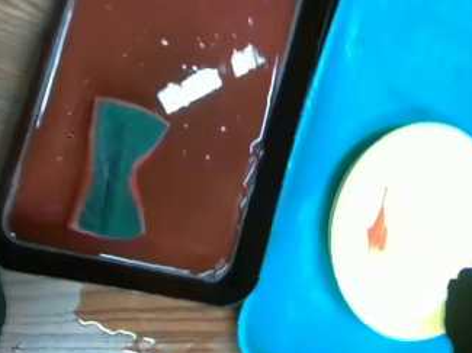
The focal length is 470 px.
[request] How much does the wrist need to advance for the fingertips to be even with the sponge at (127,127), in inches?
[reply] approximately 9.3 inches
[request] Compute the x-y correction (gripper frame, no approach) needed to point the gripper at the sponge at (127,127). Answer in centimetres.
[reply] left: 7.2 centimetres and down: 8.3 centimetres
